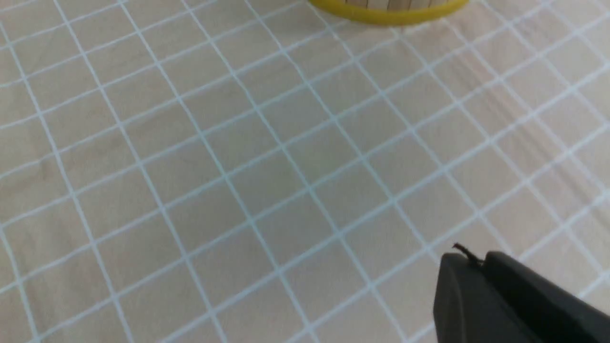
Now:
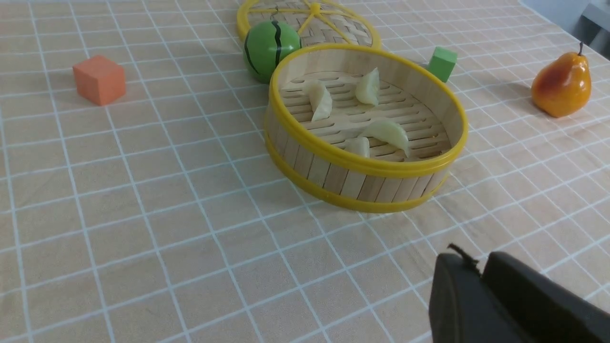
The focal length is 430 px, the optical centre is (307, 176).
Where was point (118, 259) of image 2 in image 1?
[142, 112]
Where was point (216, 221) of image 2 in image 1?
[234, 60]
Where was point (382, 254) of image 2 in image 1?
[422, 71]
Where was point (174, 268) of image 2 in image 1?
[200, 114]
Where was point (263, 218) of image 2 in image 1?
[285, 50]
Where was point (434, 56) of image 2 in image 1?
out of view
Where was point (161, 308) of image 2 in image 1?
[195, 155]
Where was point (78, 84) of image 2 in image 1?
out of view
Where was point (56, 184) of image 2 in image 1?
[59, 44]
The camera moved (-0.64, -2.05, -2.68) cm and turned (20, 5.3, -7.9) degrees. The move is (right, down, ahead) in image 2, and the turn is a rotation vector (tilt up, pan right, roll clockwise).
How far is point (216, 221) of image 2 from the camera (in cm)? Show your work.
Same point in image 1: (234, 60)
Lens distortion: small
With the camera's turn undone = (234, 60) rotated by (-20, -5.3, 7.9) degrees = (202, 200)
Parallax in y = 200 - 221 = -21 px
Pixels from centre = 200 - 176 = 24 px
Depth = (focal length * move down - pixels from centre * move ahead) / parallax = (430 * (-2.05) - 24 * (-2.68)) / (-21) = (-881.5 - (-64.32)) / (-21) = -817.18 / (-21) = 38.9 cm
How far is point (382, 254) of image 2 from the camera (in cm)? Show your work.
Same point in image 1: (422, 71)
Lens distortion: small
With the camera's turn undone = (422, 71) rotated by (-20, -5.3, 7.9) degrees = (381, 237)
Parallax in y = 237 - 254 = -17 px
Pixels from centre = 237 - 176 = 61 px
Depth = (focal length * move down - pixels from centre * move ahead) / parallax = (430 * (-2.05) - 61 * (-2.68)) / (-17) = (-881.5 - (-163.48)) / (-17) = -718.02 / (-17) = 42.2 cm
